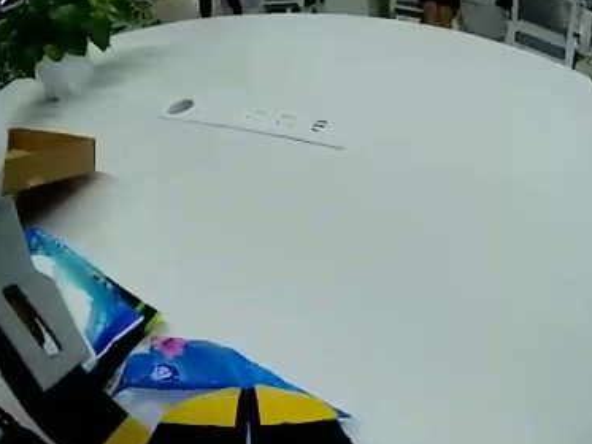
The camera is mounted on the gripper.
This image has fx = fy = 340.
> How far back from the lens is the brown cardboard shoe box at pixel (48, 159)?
About 27.0cm
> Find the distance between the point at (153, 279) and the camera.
About 23.6cm
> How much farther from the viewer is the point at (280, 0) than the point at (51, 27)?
About 226.8cm
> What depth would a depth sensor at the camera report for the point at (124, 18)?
About 61.6cm
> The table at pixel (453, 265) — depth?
About 22.2cm
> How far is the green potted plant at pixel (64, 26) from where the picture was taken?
About 47.4cm
